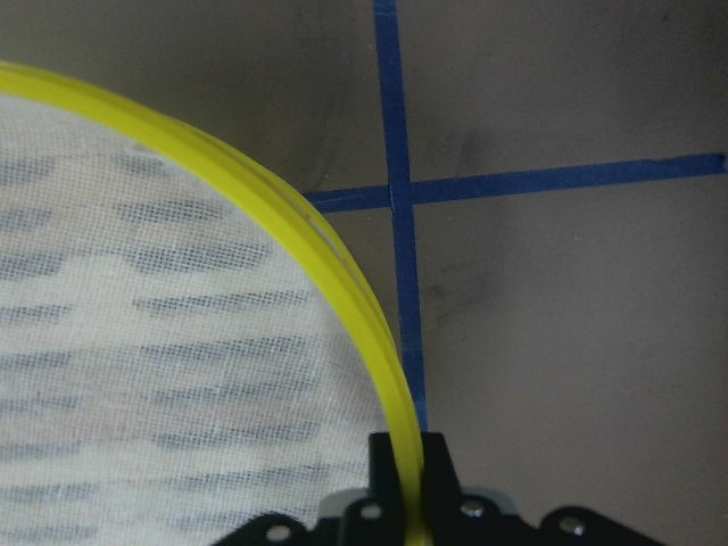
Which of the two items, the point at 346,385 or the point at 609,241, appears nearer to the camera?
the point at 346,385

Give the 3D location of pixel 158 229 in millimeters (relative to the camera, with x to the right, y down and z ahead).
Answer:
(-59, -11, 146)

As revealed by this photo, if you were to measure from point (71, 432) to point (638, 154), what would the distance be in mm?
253

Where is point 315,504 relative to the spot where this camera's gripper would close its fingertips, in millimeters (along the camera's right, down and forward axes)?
(-28, 13, 3)

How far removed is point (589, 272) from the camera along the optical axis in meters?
0.253

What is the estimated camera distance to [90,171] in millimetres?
140

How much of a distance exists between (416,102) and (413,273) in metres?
0.077

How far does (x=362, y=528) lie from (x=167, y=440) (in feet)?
0.260

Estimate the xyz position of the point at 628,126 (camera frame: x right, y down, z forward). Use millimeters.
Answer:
(118, -66, 241)

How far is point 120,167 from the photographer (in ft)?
0.460

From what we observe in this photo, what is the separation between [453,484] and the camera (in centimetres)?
12.6

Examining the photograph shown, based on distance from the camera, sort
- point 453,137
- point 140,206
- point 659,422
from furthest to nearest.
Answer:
point 659,422, point 453,137, point 140,206

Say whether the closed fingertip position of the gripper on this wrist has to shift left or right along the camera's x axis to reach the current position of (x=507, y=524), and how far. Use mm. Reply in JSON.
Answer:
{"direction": "right", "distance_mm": 18}

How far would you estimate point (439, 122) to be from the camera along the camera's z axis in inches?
9.29

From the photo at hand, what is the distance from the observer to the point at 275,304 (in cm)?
15.1

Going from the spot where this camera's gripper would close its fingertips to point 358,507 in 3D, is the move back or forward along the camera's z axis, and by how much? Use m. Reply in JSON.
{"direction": "back", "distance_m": 0.046}

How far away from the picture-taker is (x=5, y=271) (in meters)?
0.148

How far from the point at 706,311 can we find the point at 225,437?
0.236m

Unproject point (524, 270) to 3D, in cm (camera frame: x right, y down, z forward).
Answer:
(7.4, 0.0, 25.1)

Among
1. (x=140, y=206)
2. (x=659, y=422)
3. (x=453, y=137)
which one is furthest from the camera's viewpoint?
(x=659, y=422)

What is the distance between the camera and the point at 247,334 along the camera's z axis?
15.4 cm

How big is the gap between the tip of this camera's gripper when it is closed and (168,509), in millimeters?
75

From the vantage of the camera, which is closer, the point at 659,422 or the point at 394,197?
the point at 394,197

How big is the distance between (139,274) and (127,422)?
0.046 metres

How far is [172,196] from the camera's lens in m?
0.143

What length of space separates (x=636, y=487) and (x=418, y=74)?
0.239 meters
